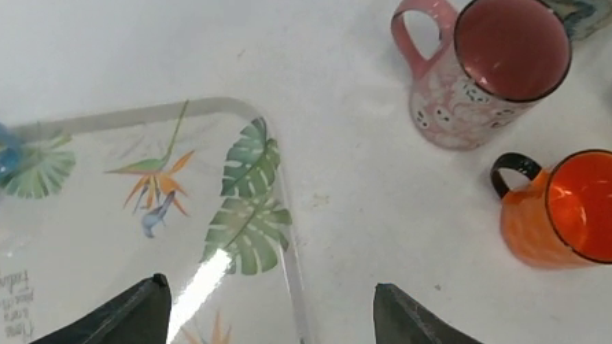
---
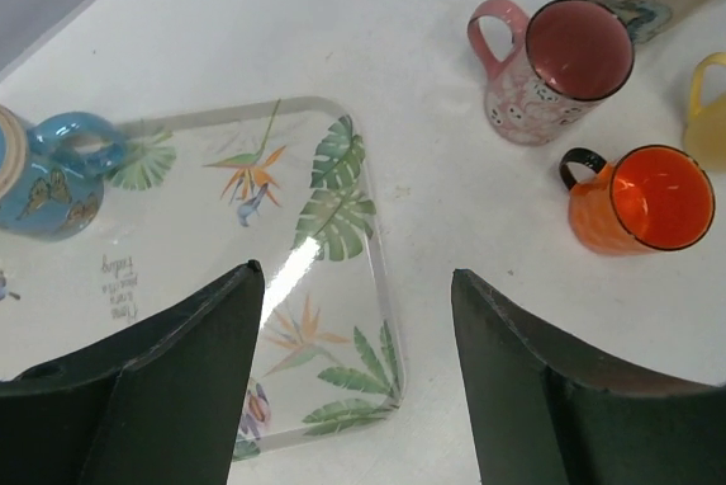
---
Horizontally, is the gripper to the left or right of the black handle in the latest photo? left
